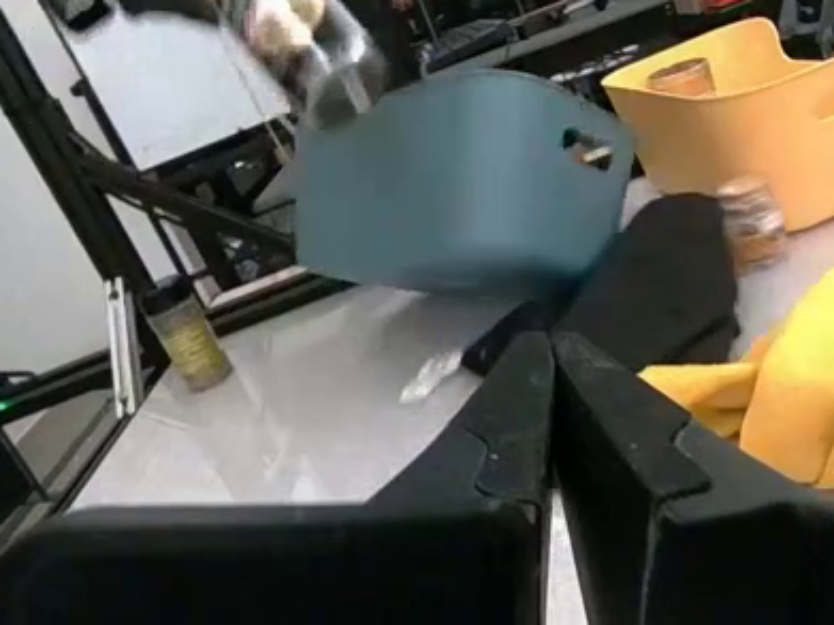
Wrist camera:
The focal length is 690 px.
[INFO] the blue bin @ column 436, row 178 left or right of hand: left
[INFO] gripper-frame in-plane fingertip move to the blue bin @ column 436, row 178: left: 4.4cm, then down: 5.3cm
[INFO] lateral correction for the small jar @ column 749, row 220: right
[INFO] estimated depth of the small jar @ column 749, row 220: 48.5cm
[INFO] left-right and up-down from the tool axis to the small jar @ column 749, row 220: right: 16.9cm, then down: 10.1cm
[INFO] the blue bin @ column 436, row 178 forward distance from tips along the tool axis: 30.3cm
